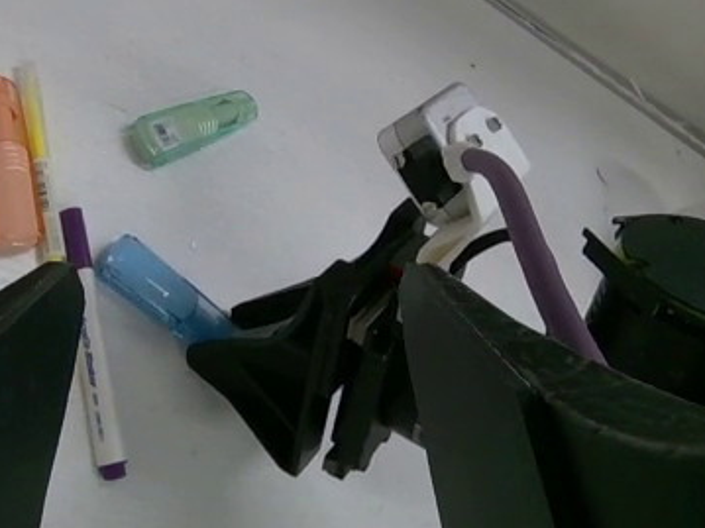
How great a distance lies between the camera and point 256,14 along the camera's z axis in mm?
475

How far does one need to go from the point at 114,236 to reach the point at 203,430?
10.2 cm

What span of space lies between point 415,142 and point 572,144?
463mm

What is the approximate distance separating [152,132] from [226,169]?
0.055 meters

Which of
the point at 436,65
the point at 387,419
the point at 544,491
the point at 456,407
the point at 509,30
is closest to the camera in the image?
the point at 544,491

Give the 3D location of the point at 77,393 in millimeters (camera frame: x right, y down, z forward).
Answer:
(-120, 57, 330)

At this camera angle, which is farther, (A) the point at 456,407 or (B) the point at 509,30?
(B) the point at 509,30

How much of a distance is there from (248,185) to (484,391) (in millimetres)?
345

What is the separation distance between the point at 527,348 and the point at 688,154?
82.5 centimetres

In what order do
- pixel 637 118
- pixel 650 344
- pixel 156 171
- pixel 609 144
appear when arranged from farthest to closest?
pixel 637 118 → pixel 609 144 → pixel 156 171 → pixel 650 344

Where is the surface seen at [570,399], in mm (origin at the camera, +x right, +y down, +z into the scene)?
(22, 14, 84)

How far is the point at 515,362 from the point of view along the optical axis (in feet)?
0.318

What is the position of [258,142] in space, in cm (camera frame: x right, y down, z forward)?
(-5.6, -7.2, 44.4)

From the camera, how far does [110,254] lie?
34.5 centimetres

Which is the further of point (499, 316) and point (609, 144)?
point (609, 144)

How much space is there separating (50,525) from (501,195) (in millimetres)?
219

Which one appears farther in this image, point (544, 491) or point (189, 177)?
point (189, 177)

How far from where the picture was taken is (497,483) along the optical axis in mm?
94

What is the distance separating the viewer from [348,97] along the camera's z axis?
50.9 cm

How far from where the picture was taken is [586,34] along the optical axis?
772 millimetres

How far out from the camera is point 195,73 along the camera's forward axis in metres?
0.427

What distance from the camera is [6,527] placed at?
10.7cm

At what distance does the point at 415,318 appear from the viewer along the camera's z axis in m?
0.139
